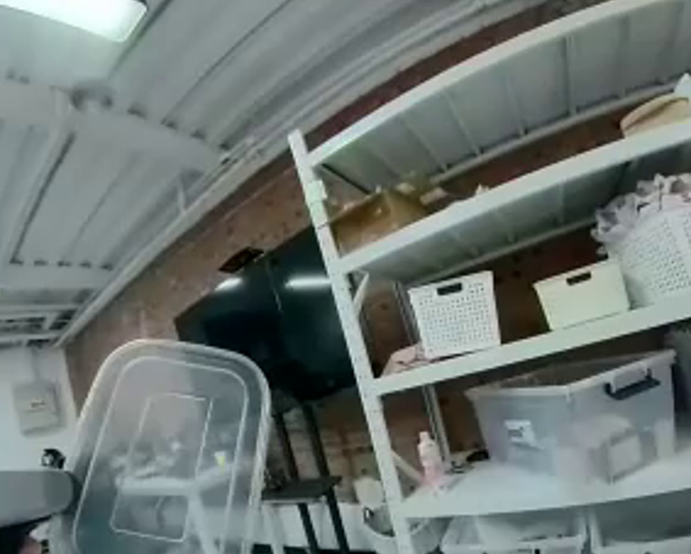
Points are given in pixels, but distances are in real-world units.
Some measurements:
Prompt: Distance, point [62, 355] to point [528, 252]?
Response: approx. 508.4 cm

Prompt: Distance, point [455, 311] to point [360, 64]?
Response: approx. 148.1 cm

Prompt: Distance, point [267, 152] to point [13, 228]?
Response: approx. 189.9 cm

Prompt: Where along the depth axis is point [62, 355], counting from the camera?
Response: approx. 392.7 cm

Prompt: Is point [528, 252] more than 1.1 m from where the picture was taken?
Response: yes

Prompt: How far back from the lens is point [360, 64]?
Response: approx. 191.1 cm

